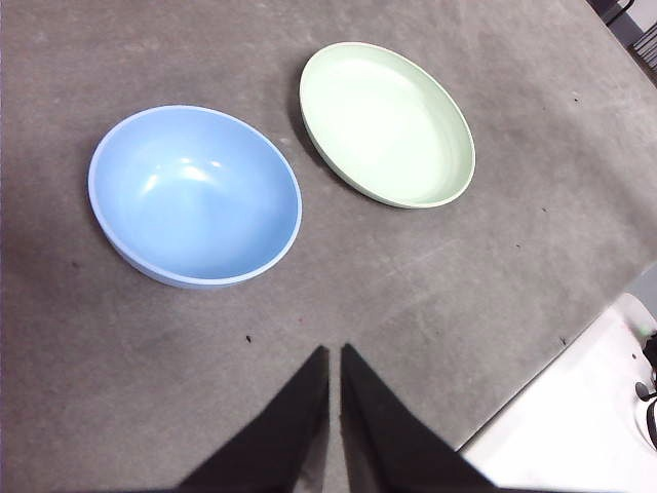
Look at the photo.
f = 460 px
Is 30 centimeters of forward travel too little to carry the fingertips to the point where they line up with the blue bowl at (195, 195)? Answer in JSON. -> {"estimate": false}
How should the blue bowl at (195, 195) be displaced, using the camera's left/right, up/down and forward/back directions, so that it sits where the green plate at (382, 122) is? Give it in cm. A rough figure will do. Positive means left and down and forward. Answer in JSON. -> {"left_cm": -16, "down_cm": -9, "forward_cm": 14}
